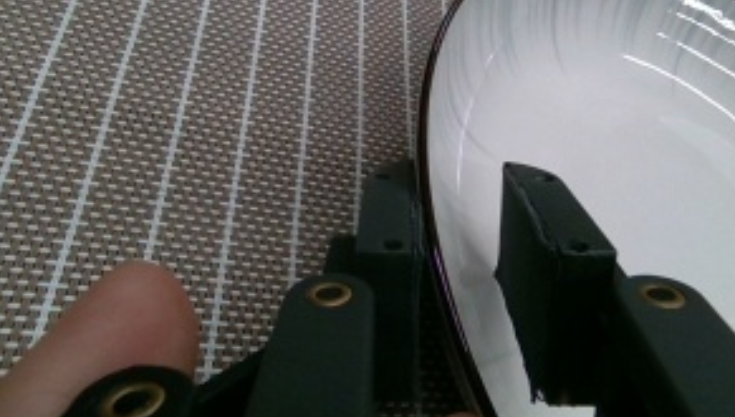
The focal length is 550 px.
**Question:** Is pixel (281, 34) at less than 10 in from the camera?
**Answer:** Yes.

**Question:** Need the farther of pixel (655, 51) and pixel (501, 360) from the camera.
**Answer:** Pixel (655, 51).

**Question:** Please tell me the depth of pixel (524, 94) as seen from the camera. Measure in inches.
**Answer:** About 5.6 in.

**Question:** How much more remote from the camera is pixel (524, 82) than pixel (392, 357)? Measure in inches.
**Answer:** About 2.7 in.

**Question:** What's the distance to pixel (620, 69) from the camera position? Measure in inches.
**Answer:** About 6.4 in.

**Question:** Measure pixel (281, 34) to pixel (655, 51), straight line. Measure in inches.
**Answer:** About 4.7 in.

